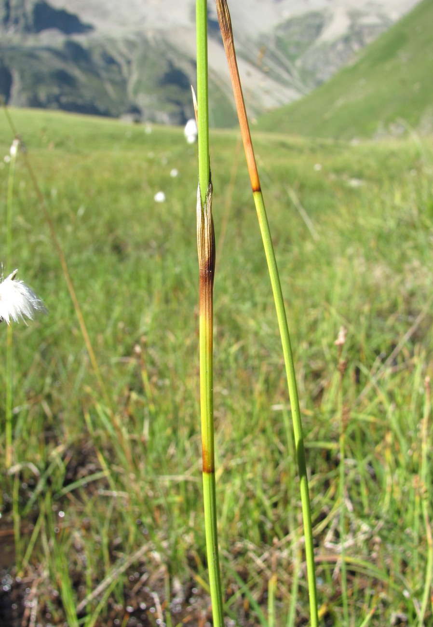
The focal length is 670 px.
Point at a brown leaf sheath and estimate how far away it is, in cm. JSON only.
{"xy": [207, 313], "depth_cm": 11.8}
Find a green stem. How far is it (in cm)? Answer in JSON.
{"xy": [294, 400], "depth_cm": 13.2}
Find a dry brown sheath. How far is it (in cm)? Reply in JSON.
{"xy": [205, 241], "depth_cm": 11.4}
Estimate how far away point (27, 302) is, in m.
0.14
